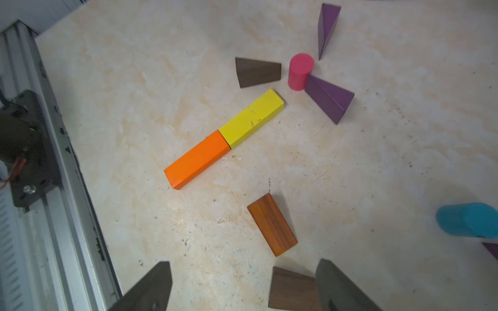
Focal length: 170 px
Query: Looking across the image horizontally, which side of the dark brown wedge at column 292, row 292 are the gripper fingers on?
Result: Left.
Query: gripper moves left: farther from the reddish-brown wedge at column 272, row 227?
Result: Yes.
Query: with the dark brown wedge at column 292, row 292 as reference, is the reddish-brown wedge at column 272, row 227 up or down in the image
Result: Up.
